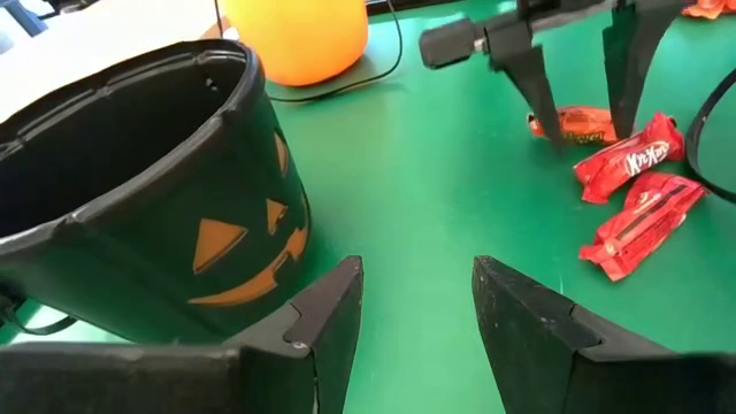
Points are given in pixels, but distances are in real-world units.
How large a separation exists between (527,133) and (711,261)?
151mm

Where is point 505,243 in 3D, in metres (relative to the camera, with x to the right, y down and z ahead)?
(0.087, 0.021, 0.242)

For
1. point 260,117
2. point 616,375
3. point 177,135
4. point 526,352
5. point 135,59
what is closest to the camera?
point 616,375

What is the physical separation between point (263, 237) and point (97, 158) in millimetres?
158

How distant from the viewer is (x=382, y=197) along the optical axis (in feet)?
0.98

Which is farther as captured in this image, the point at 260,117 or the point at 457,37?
the point at 457,37

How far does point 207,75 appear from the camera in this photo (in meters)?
0.25

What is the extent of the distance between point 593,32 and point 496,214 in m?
0.27

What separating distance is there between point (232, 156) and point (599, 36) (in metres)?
0.40

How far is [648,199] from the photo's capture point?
0.21 meters

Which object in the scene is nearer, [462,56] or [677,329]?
[677,329]

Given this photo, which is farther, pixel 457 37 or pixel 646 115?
pixel 646 115

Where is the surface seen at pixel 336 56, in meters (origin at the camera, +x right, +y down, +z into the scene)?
(-0.040, -0.179, 0.430)

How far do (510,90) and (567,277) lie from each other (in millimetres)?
208

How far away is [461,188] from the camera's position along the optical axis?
0.28 meters

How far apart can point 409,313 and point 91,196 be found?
0.771 ft

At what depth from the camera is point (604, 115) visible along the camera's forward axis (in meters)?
0.27

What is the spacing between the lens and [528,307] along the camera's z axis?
0.07 meters

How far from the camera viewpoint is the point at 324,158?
0.35 m

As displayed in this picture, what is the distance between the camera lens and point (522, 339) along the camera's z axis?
7.4 centimetres

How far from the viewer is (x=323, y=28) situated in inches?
15.71

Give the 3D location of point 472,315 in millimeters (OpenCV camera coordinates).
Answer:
(58, 60, 215)

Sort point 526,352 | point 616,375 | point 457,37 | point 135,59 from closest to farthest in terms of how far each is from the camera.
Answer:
point 616,375, point 526,352, point 457,37, point 135,59
